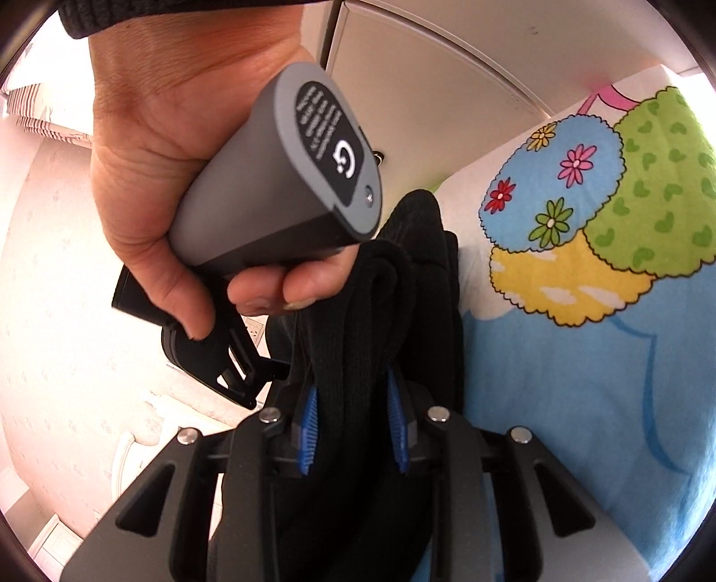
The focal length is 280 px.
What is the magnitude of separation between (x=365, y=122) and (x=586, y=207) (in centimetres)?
18.2

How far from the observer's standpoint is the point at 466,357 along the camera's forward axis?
12.3 centimetres

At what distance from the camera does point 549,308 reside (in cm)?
8.6

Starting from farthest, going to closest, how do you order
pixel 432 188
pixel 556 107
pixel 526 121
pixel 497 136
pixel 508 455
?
pixel 432 188 → pixel 497 136 → pixel 526 121 → pixel 556 107 → pixel 508 455

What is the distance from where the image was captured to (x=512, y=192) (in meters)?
0.129

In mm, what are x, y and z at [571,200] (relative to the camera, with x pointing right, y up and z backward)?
(91, 42, -86)

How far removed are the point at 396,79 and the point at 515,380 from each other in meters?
0.183

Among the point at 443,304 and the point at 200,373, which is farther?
the point at 200,373

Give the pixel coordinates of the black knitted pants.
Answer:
(358,323)

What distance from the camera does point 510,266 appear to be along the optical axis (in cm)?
11.5

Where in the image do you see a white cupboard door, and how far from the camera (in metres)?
(425, 90), 0.138 metres

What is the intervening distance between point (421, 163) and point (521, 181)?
0.123m

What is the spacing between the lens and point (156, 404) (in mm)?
815

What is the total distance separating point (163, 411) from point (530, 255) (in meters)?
1.160

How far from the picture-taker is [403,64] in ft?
0.400

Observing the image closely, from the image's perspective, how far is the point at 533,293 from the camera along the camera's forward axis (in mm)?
96

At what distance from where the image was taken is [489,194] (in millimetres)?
152

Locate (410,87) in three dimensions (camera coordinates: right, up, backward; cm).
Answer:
(3.6, 13.9, -14.1)

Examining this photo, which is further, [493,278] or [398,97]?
[398,97]
